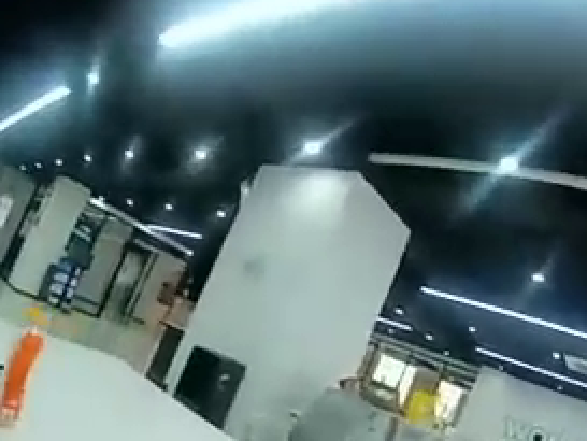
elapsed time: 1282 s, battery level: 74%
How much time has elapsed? The elapsed time is 1282 s.
the orange bottle at pixel (18,377) or the point at (106,416) nearer to camera The orange bottle at pixel (18,377).
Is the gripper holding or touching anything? No gripper can be seen clearly in the picture, so nothing can be seen being held or touched.
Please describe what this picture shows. It is a blurry, tilted view of a large indoor space with a dark ceiling, bright strip lights and spotlights, and pale surfaces below.
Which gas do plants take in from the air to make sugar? Carbon dioxide
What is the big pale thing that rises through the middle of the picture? It is a wide white pillar or column that reaches up towards the dark ceiling.
